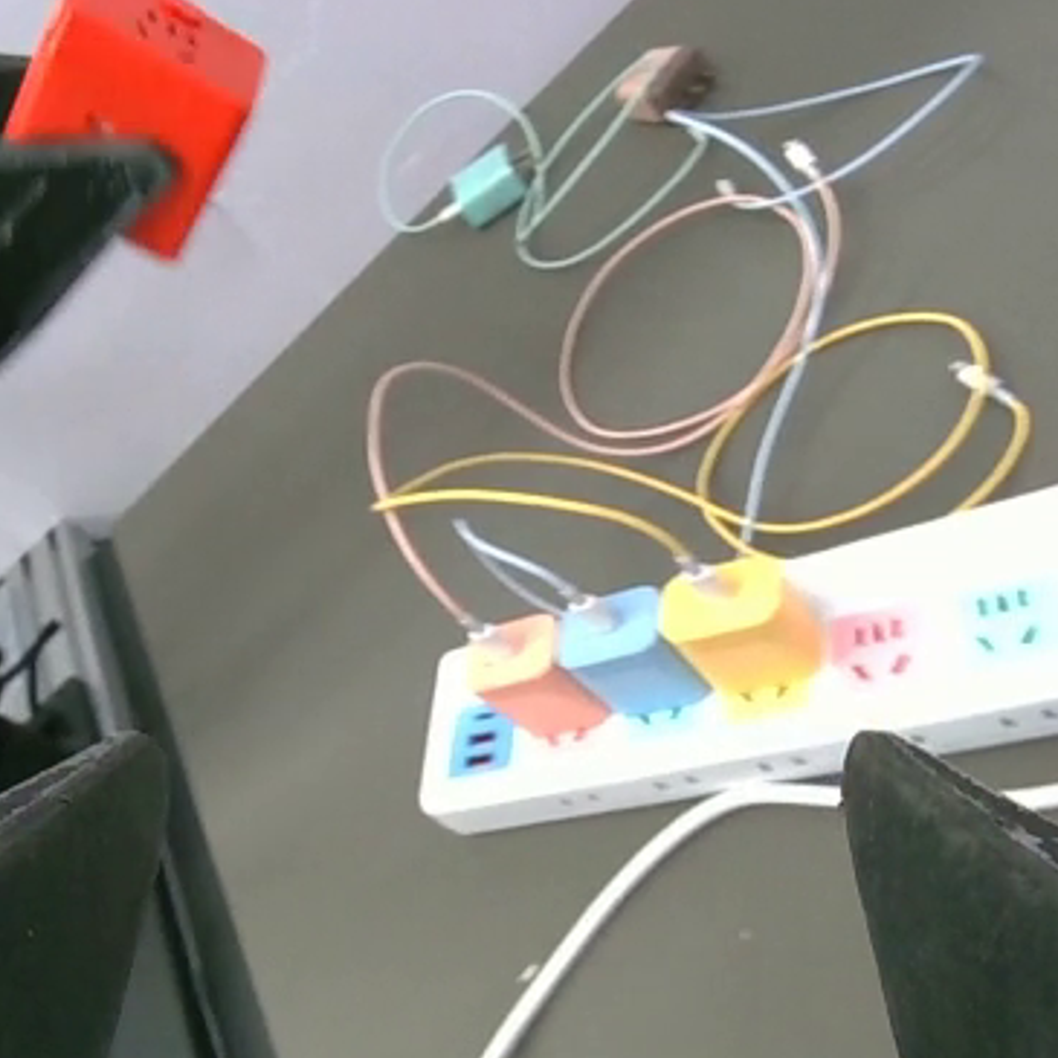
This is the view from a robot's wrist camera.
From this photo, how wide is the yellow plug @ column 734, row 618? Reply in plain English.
1.7 inches
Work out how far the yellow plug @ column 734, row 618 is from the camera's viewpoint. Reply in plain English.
I'd say 14.7 inches.
